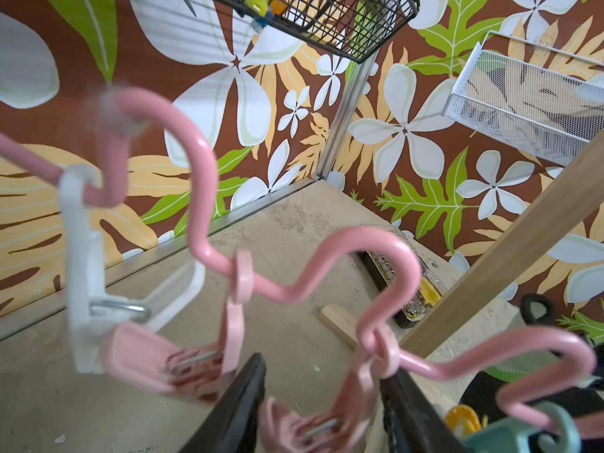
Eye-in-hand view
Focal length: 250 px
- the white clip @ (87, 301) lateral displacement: 0.08 metres to the left.
